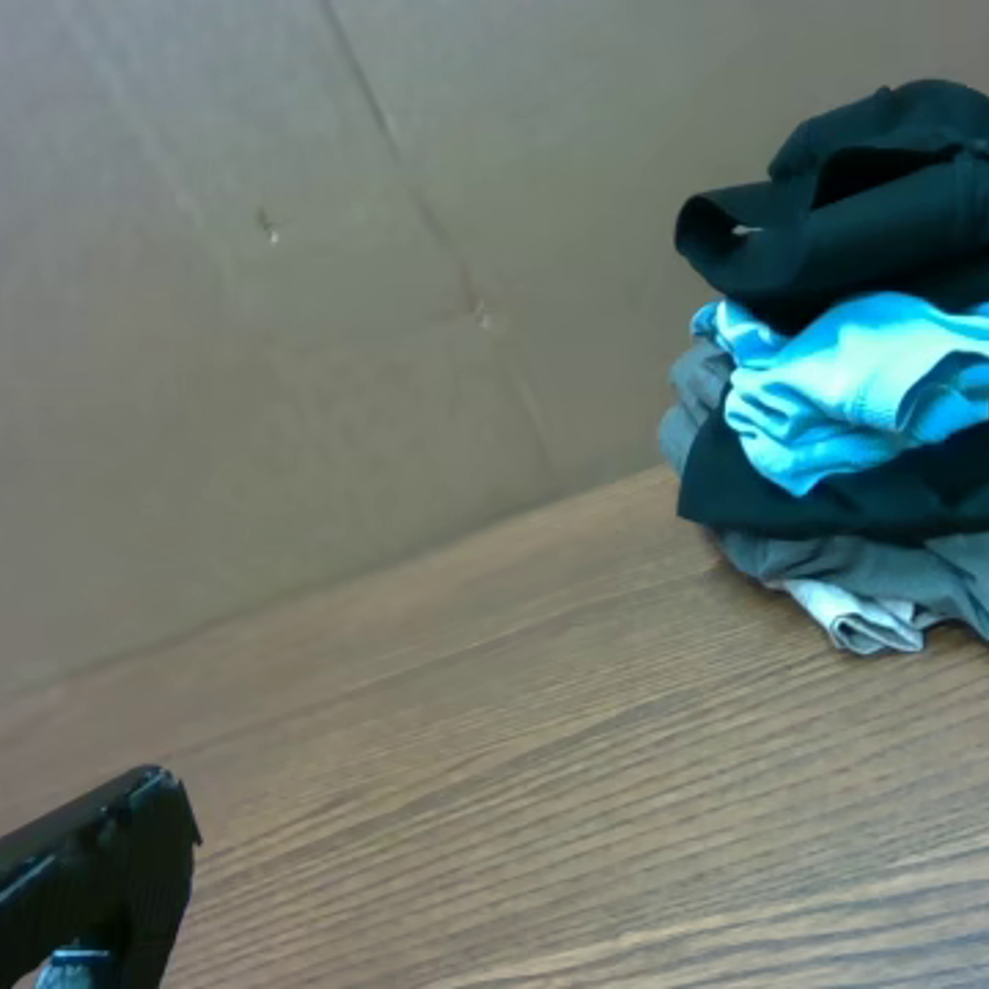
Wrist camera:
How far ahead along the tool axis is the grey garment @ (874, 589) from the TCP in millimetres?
250
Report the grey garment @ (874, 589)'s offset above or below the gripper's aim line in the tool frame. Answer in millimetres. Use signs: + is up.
-120
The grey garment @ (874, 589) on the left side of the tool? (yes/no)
No
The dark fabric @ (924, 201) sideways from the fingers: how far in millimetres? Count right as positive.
126
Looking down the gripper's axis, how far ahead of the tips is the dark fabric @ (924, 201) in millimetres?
306
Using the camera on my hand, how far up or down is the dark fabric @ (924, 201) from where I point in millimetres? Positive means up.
28
